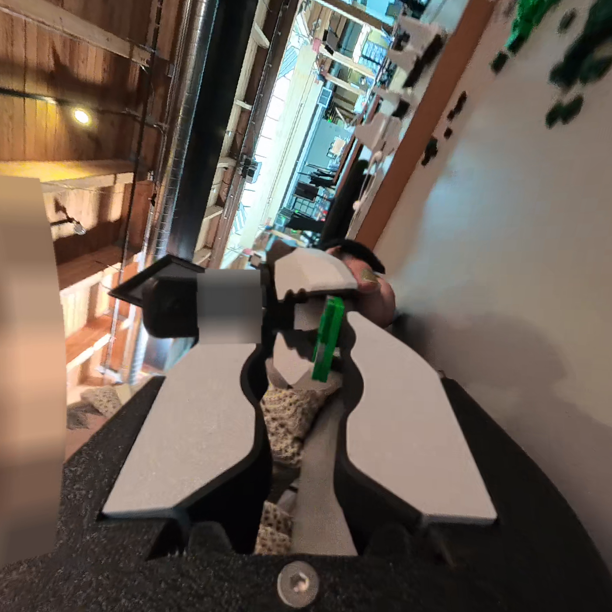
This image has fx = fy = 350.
[request] Quick one: depth of the spot at (428, 55) in centimetres? Tell me briefly.
[reply] The camera is 49.7 centimeters from the spot at (428, 55).
[request] Quick one: depth of the spot at (472, 37) in centimetres? Tell me briefly.
[reply] The camera is 42.5 centimeters from the spot at (472, 37).
[request] Quick one: depth of the spot at (140, 38) in centimetres? Tell me briefly.
[reply] The camera is 443.9 centimeters from the spot at (140, 38).
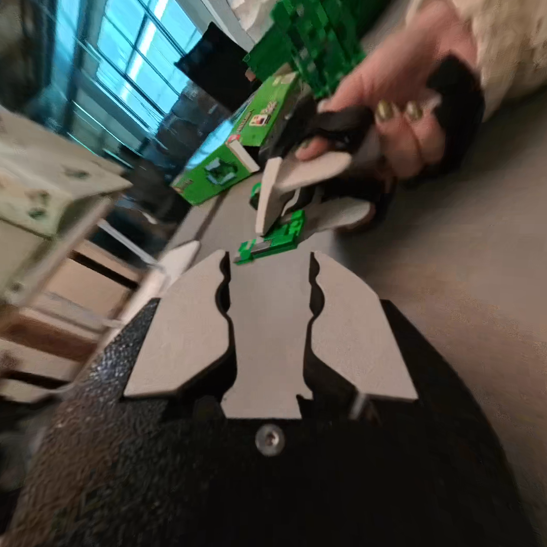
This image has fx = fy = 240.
[request] Quick one: depth of the spot at (225, 178) in centimetres? Tell me briefly.
[reply] The camera is 51.2 centimeters from the spot at (225, 178).
[request] Quick one: depth of the spot at (390, 278) in centimetres? Tell me briefly.
[reply] The camera is 16.5 centimeters from the spot at (390, 278).
[request] Quick one: depth of the spot at (357, 342) in centimetres? Tell me briefly.
[reply] The camera is 7.7 centimeters from the spot at (357, 342).
